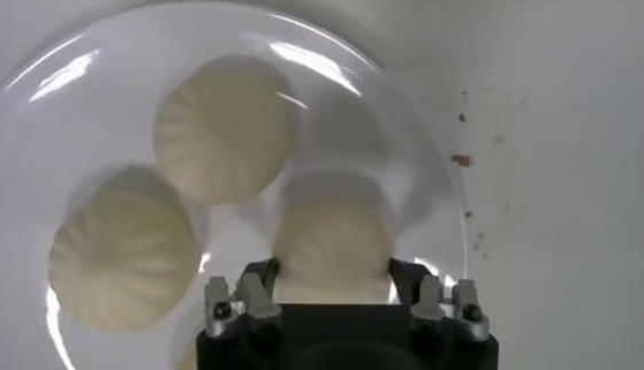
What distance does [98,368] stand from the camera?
0.782ft

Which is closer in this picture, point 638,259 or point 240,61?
point 240,61

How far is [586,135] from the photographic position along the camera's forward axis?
0.273 m

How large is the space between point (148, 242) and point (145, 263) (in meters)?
0.012

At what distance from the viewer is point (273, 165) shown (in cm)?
23.1

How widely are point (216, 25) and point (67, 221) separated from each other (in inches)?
6.01

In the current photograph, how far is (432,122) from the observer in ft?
0.848

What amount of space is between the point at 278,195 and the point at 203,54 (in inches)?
3.83

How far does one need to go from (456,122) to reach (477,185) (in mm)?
46

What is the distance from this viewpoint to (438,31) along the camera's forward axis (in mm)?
257

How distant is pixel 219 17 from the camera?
21.4 centimetres

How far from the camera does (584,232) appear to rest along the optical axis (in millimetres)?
276

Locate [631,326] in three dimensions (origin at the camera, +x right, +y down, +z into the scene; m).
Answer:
(0.231, 0.106, 0.285)

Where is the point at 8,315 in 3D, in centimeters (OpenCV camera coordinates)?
(-19.4, 8.0, 22.9)

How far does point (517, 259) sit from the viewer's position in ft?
0.886

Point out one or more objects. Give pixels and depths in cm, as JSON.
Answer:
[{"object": "white plate", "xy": [347, 127], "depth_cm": 24.1}]

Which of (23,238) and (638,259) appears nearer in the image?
(23,238)

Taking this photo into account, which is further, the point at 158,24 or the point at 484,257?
the point at 484,257
